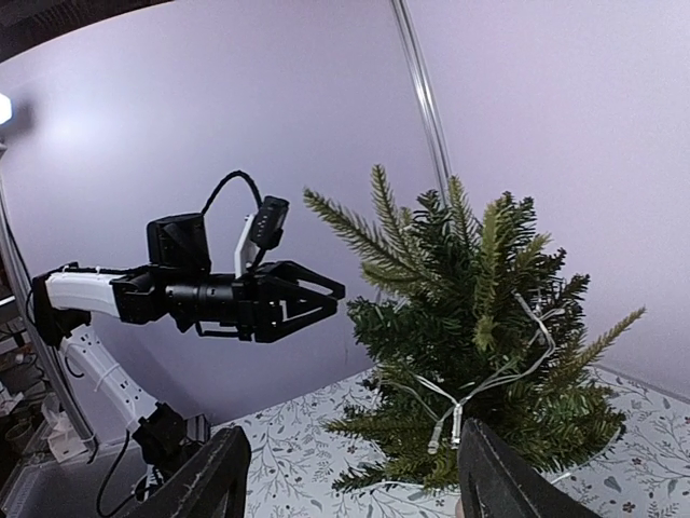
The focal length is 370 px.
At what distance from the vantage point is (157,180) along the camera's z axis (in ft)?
2.218

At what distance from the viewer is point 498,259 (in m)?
0.200

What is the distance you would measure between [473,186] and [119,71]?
33.20 inches

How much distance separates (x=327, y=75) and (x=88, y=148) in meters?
0.550

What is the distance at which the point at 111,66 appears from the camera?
0.598 meters

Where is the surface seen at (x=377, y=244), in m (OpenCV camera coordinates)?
(0.020, -0.008, 0.231)

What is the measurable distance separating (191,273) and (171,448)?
0.335 metres

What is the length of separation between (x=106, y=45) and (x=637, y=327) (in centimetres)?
117.9

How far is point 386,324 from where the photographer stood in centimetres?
25.1

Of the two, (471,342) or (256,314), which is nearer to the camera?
(471,342)

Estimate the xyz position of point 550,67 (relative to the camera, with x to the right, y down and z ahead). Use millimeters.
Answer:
(358, -334, 520)

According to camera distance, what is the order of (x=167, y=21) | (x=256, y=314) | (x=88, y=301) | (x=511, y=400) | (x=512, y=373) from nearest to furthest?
(x=512, y=373)
(x=511, y=400)
(x=256, y=314)
(x=88, y=301)
(x=167, y=21)

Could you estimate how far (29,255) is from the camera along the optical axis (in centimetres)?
58.2

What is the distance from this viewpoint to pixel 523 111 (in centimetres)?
61.7

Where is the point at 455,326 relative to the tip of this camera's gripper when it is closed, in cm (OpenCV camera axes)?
(7.7, -0.2, 16.2)

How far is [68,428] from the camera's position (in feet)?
2.067

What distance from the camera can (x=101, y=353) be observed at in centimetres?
50.5

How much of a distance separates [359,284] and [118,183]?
588 millimetres

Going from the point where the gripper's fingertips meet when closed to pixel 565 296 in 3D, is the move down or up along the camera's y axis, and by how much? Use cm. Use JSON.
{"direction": "up", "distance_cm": 2.2}

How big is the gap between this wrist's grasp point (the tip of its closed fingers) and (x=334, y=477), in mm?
508

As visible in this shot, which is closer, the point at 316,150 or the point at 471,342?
the point at 471,342

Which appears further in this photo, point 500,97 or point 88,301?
point 500,97

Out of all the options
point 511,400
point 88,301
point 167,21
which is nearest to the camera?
point 511,400

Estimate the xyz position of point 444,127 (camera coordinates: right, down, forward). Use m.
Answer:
(0.243, -0.322, 0.857)

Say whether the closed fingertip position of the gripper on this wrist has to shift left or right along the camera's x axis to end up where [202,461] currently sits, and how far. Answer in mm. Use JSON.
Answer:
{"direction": "left", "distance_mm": 35}

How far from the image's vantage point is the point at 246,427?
687 millimetres

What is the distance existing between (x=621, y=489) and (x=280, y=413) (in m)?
0.636
